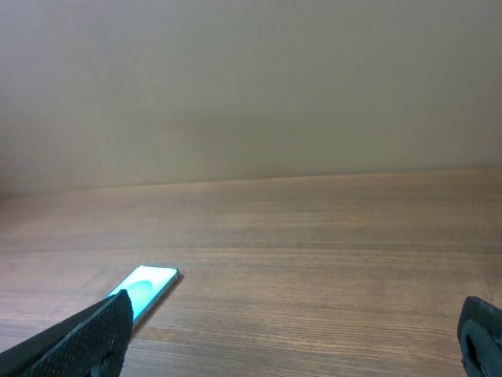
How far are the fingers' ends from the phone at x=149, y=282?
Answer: roughly 37.7 centimeters
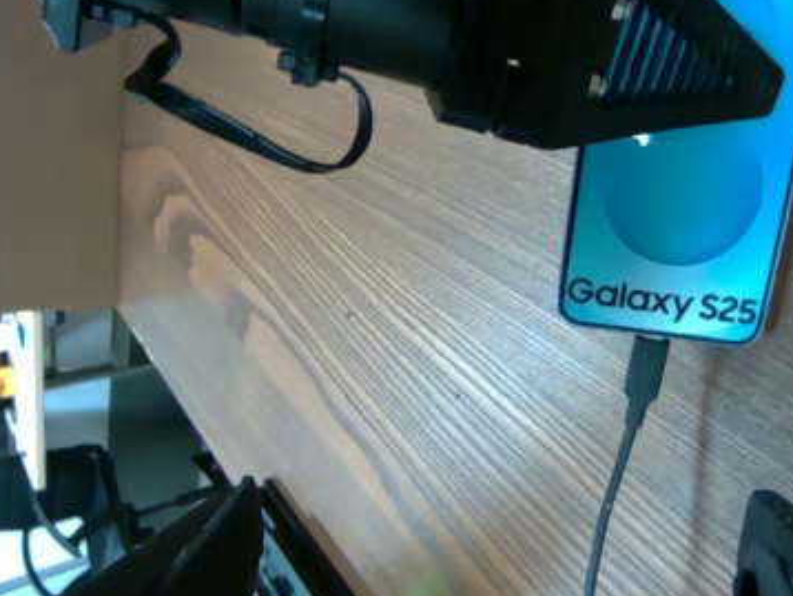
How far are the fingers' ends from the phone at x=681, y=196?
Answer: roughly 13.6 centimeters
